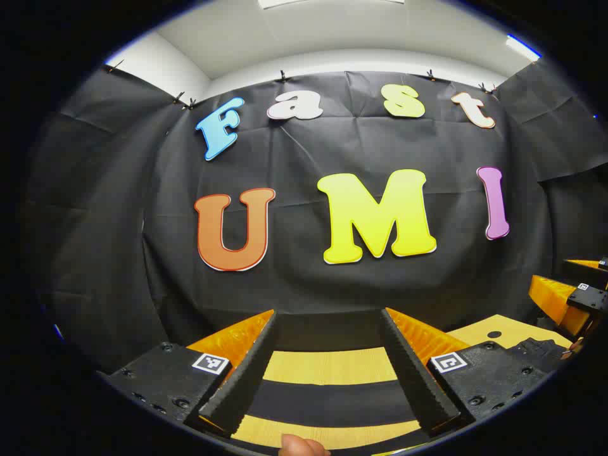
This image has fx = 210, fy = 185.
From this vantage point, how far off is the black cloth wall @ (335,284)?
54.4 cm.
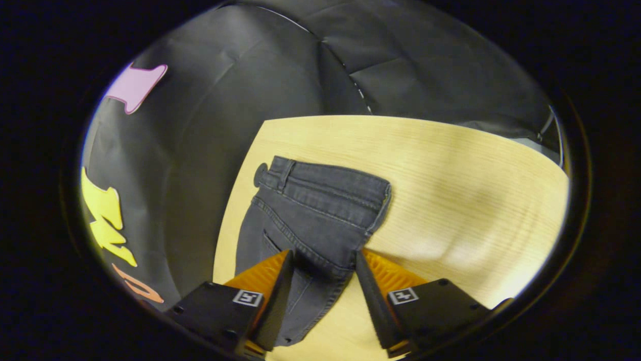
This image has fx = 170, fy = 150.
From this vantage point, how far off is the light wooden table @ (454,201)?
9.3 cm.
